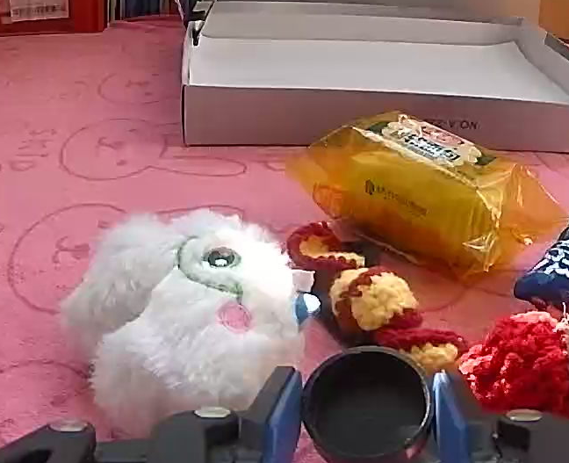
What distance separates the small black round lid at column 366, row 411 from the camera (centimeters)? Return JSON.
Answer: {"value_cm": 15.0}
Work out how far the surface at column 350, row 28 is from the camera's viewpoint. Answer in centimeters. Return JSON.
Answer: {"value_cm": 55.1}
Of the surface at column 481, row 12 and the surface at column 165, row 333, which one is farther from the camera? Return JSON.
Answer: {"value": "surface at column 481, row 12"}
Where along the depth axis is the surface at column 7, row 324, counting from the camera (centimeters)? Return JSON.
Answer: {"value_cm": 23.2}
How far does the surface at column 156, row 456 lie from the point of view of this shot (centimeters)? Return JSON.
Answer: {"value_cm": 8.9}
